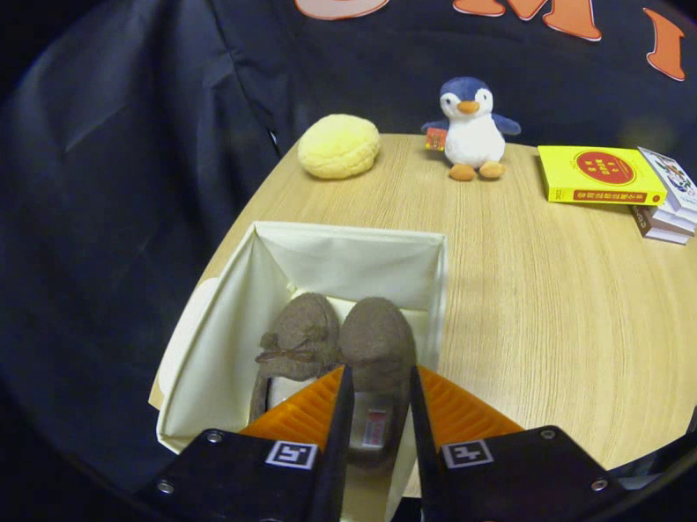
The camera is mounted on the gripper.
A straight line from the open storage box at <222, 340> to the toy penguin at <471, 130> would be 53.0 centimeters long.
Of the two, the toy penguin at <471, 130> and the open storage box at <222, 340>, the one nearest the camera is the open storage box.
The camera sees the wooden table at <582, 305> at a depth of 30.5 centimeters.
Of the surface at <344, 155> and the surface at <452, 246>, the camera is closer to the surface at <452, 246>.
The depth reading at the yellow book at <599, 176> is 36.3 centimeters.
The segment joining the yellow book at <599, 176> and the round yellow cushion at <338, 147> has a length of 50.1 centimeters.
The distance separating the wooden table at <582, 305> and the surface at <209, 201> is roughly 100.9 centimeters.
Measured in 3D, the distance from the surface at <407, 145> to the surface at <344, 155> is 19.3 centimeters.
